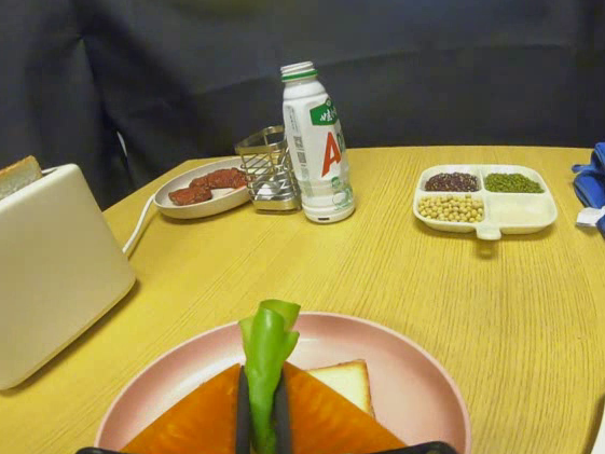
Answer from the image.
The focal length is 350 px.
Which is nearer in depth, the bottle or the toaster? toaster
the bottle broader than 1 centimeter
Write 1 for yes and 0 for no. 1
please estimate depth for the pink plate
(in centimeters) Roughly is fine. Digits only. 7
